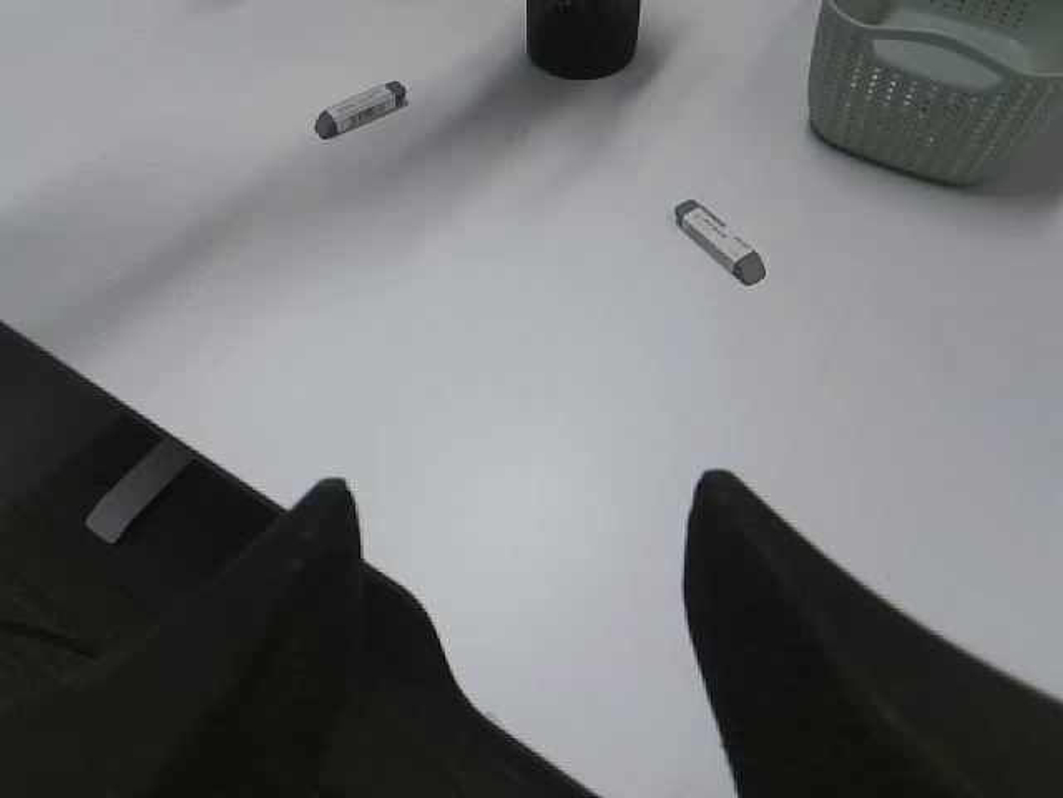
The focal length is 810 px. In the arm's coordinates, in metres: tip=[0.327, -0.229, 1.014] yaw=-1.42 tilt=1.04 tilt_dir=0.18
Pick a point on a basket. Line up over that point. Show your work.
Basket: at (932, 90)
Where the gripper would land: (551, 791)
Offset right in the image: about 0.215 m
Offset up in the image: about 0.326 m
Image right, in the arm's axes = (cos(yaw), sin(yaw)) = (cos(-1.42), sin(-1.42)) = (0.150, -0.989)
Image up, in the arm's axes = (-sin(yaw), cos(yaw)) = (0.989, 0.150)
Move = offset right * image right + offset up * image up = 0.215 * (0.150, -0.989) + 0.326 * (0.989, 0.150) = (0.355, -0.164) m
New position = tip + move = (0.327, -0.229) + (0.355, -0.164) = (0.682, -0.393) m
Length of the move = sqrt(0.355^2 + (-0.164)^2) = 0.391 m
Already lined up (within 0.02 m)? 0.391 >= 0.02, so no
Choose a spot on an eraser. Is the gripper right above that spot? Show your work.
Eraser: at (703, 225)
Where the gripper would land: (551, 791)
Offset right in the image: about 0.095 m
Offset up in the image: about 0.287 m
Image right, in the arm's axes = (cos(yaw), sin(yaw)) = (cos(-1.42), sin(-1.42)) = (0.150, -0.989)
Image up, in the arm's axes = (-sin(yaw), cos(yaw)) = (0.989, 0.150)
Move = offset right * image right + offset up * image up = 0.095 * (0.150, -0.989) + 0.287 * (0.989, 0.150) = (0.298, -0.051) m
New position = tip + move = (0.327, -0.229) + (0.298, -0.051) = (0.625, -0.280) m
Length of the move = sqrt(0.298^2 + (-0.051)^2) = 0.302 m
Lined up (within 0.02 m)? 0.302 >= 0.02, so no
